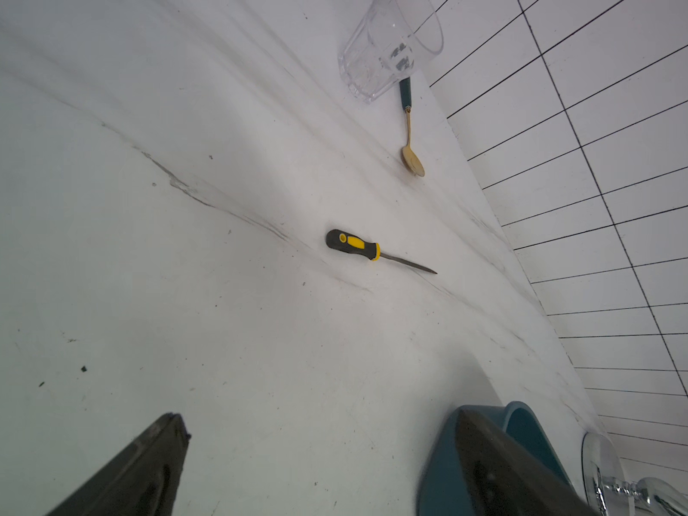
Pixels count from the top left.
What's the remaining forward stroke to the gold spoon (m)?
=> 0.318 metres
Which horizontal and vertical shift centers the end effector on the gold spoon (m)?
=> 0.129 metres to the right / 0.026 metres up
